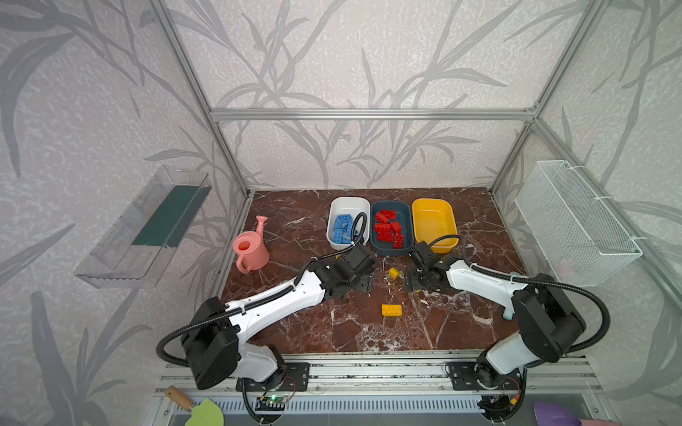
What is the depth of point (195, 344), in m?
0.441
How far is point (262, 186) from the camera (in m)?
1.258
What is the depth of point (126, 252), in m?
0.641
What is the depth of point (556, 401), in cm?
71.7
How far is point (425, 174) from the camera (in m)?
1.212
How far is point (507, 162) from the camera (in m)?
1.126
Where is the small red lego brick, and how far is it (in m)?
(395, 227), 1.061 m
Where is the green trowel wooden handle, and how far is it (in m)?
(181, 399), 0.702 m
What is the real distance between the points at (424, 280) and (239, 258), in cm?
61.1
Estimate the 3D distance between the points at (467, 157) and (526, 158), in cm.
22.1
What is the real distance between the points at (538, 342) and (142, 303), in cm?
91.9
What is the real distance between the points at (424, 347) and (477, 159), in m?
0.805
